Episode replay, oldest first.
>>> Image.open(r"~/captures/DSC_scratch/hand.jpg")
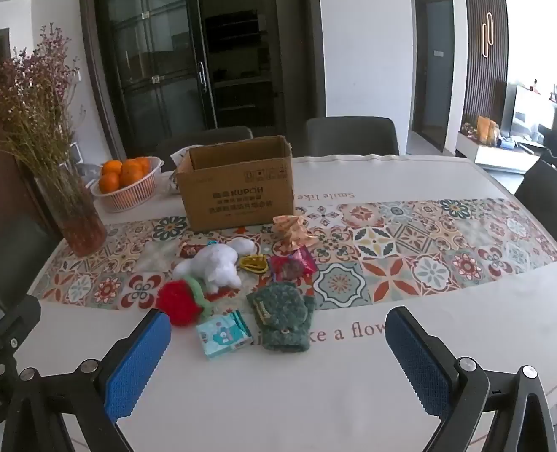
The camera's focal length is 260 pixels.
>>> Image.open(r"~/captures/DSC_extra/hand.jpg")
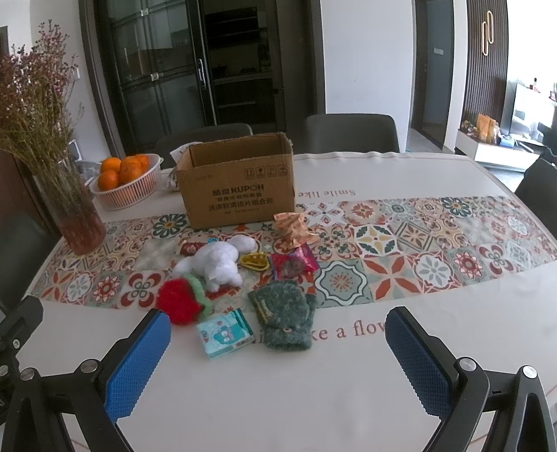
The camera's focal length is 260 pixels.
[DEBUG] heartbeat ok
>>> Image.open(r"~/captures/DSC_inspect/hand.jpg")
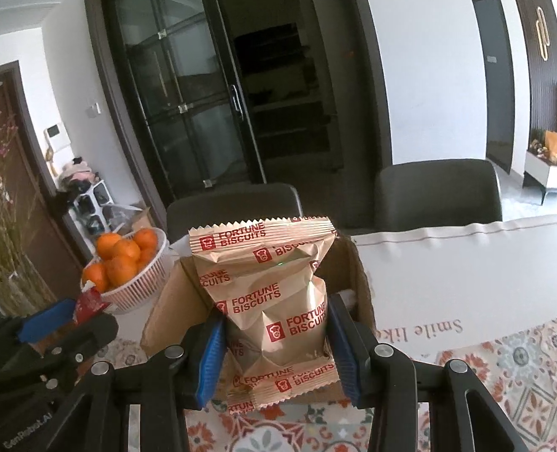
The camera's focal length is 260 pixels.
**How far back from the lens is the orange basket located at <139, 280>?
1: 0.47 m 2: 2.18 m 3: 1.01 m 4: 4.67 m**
1: 0.47 m

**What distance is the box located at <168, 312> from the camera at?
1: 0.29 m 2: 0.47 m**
1: 0.29 m

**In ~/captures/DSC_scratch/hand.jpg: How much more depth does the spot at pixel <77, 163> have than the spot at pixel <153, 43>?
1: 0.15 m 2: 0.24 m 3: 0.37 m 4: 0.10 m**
2: 0.24 m

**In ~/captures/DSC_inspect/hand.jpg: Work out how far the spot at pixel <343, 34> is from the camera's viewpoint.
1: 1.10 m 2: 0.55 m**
1: 1.10 m

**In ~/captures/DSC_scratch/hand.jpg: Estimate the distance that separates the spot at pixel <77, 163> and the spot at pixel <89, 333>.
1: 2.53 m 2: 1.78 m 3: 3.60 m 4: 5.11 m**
2: 1.78 m

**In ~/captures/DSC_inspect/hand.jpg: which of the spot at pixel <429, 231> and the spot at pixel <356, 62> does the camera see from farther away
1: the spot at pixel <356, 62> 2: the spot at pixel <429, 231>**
1: the spot at pixel <356, 62>

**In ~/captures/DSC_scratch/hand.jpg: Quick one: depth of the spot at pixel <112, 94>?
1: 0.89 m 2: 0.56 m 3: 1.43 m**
3: 1.43 m

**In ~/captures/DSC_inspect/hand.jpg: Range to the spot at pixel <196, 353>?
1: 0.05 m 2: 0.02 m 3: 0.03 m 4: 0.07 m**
4: 0.07 m

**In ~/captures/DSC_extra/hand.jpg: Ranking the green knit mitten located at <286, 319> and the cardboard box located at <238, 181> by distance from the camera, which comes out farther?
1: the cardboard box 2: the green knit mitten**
1: the cardboard box

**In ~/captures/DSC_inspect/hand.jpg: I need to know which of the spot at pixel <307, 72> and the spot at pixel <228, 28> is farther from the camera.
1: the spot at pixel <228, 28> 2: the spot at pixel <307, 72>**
2: the spot at pixel <307, 72>

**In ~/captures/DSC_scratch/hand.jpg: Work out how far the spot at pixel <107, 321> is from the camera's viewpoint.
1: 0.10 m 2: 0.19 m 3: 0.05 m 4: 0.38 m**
4: 0.38 m

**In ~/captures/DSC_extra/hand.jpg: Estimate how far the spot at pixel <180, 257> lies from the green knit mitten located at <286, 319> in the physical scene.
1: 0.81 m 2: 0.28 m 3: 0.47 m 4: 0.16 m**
2: 0.28 m

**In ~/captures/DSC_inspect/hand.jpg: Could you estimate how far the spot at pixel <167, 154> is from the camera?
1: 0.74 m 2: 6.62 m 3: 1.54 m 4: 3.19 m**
3: 1.54 m

